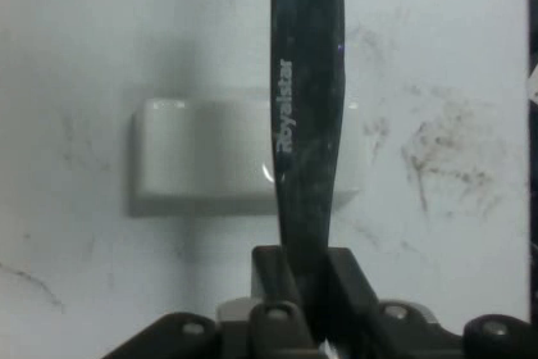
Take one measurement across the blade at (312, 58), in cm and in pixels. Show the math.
True size: about 1.6 cm
Endpoints: (272, 58), (342, 58)
Size in pixels = 342 - 272 = 70 px
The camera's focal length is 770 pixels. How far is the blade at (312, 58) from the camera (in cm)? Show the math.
Distance = focal length * true size / size in pixels = 770 * 1.6 / 70 = 17.6 cm
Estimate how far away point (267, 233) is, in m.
0.25
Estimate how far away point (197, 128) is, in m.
0.24
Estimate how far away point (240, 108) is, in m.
0.24
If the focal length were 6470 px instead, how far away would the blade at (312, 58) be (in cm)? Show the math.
Distance = focal length * true size / size in pixels = 6470 * 1.6 / 70 = 147.9 cm
